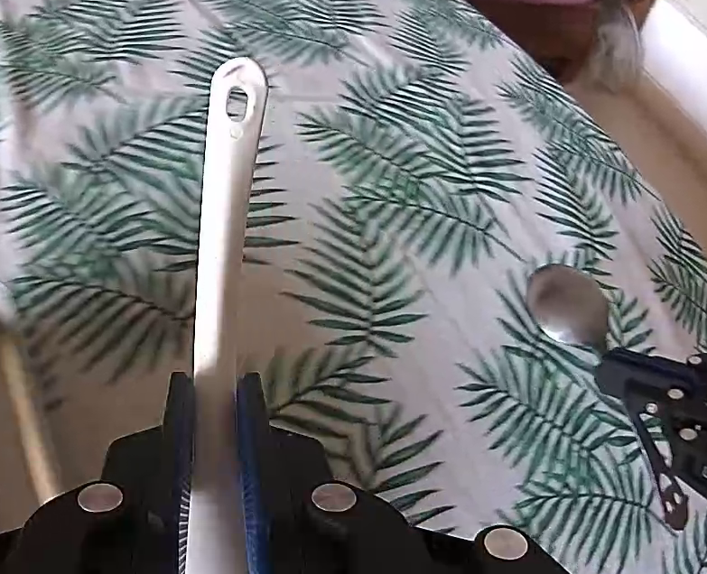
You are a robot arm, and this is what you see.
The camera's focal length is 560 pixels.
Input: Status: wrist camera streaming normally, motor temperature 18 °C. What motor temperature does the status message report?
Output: The motor temperature is reported as 18 °C.
Input: Estimate the distance from the camera to the spot at pixel (519, 69). Tell me briefly.
Output: Roughly 519 mm.
Input: How far into the scene is the spot at pixel (522, 185), counting from the camera? Answer in a sentence.
Output: I'd say 411 mm.
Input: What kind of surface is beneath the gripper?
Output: A table covered with a cloth
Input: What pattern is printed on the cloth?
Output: Green palm-like leaves
Input: Is it the case that the spot at pixel (262, 260) is closer to the camera than the spot at pixel (505, 239)? (Y/N)
Output: Y
Input: Ranking the point at (228, 217) and the spot at pixel (373, 283) by distance from the camera, which comes out farther? Answer in a sentence.
Output: That's the spot at pixel (373, 283).
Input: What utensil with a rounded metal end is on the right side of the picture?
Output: A metal spoon
